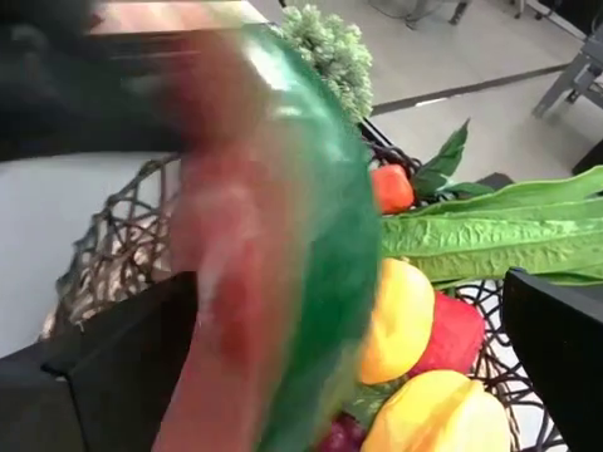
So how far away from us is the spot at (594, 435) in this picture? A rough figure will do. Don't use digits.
Three inches.

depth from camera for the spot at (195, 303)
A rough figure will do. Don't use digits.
Four inches.

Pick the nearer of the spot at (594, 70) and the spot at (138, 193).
The spot at (138, 193).

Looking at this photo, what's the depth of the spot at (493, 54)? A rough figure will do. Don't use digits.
One hundred twenty-two inches.

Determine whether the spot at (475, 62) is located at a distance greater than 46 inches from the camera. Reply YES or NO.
YES.

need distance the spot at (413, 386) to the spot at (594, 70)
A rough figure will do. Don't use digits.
One hundred nine inches.

